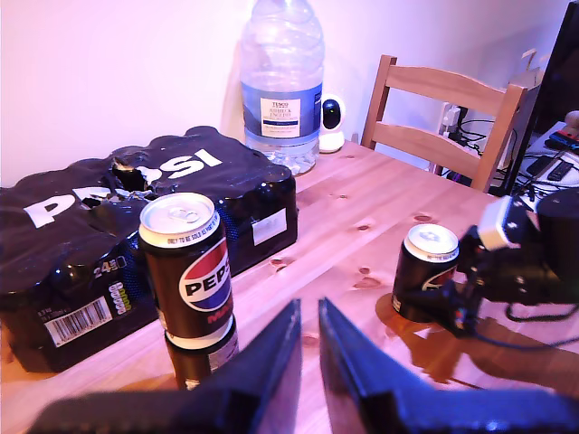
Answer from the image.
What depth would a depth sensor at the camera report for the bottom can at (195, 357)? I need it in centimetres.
36.2
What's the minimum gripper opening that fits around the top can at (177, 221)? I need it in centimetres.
5.6
